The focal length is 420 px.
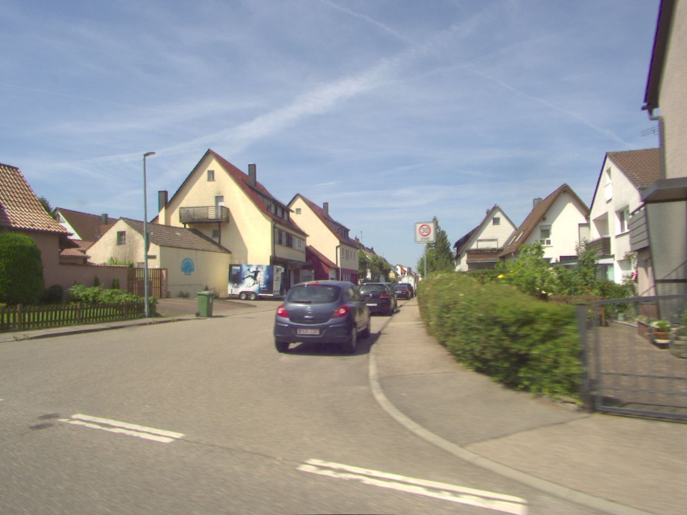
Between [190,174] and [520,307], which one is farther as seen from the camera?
[190,174]

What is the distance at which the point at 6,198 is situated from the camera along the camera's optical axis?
19.1 meters

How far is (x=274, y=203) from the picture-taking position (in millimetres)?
39358

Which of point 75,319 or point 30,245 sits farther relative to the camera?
point 30,245

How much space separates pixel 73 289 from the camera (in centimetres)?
1791

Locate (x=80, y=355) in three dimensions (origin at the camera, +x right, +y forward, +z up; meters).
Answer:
(-5.34, 8.49, -1.92)

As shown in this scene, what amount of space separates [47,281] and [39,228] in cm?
234

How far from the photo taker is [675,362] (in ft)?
22.9

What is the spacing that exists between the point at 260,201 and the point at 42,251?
21.4m

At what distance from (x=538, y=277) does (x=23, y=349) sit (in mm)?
11516

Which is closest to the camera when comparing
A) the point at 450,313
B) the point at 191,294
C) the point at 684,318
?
the point at 450,313

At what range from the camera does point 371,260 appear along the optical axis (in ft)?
243

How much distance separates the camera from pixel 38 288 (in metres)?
16.6

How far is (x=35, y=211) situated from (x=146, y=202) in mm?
7690

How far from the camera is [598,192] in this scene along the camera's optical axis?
26.8 meters

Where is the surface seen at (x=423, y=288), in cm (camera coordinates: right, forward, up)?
(215, 1138, -80)

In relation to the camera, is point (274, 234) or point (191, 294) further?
point (274, 234)

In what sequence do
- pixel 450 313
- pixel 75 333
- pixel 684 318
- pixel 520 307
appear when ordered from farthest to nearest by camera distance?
1. pixel 75 333
2. pixel 684 318
3. pixel 450 313
4. pixel 520 307

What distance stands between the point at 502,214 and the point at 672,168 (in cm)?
3636

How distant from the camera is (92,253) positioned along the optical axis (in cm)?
2956

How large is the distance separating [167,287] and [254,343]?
61.1ft

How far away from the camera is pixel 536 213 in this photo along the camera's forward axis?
4017cm

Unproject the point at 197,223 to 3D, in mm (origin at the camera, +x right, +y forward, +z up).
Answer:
(-12429, 35810, 2746)
